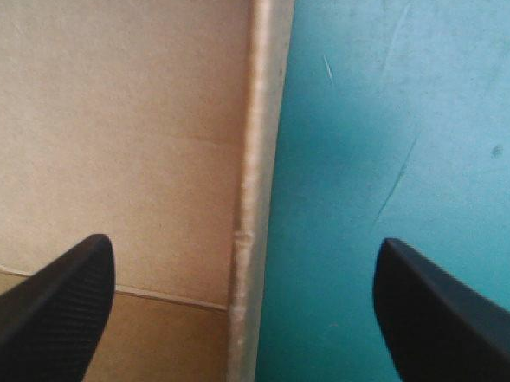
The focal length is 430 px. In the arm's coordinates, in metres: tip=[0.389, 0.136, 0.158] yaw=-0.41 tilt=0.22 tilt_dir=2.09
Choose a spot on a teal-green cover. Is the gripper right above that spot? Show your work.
Teal-green cover: pixel (379, 96)
Where the gripper would land: (271, 189)
Gap right in the image: about 0.043 m
Gap up in the image: about 0.042 m
Image right, in the arm's axes = (cos(yaw), sin(yaw)) = (cos(-0.41), sin(-0.41)) = (0.917, -0.399)
Image up, in the arm's axes = (-sin(yaw), cos(yaw)) = (0.399, 0.917)
Move = gap right * image right + gap up * image up = 0.043 * (0.917, -0.399) + 0.042 * (0.399, 0.917) = (0.056, 0.021) m
Goal = tip + move = (0.389, 0.136) + (0.056, 0.021) = (0.445, 0.157) m
Length of the move = sqrt(0.056^2 + 0.021^2) = 0.060 m
Lined up (within 0.02 m)? 0.060 >= 0.02, so no
